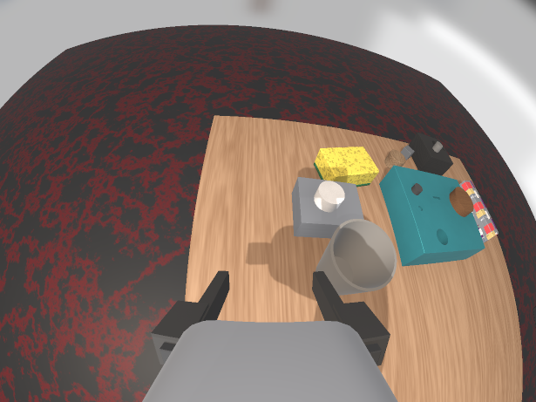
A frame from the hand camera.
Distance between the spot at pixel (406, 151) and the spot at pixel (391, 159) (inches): 3.0 inches
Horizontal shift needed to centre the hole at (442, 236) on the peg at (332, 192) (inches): 7.6 inches
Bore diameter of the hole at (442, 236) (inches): 1.1 inches
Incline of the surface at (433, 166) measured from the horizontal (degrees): 90 degrees
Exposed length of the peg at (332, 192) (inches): 0.8 inches
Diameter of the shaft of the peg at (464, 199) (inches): 2.1 inches
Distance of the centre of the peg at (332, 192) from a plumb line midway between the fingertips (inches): 5.6 inches
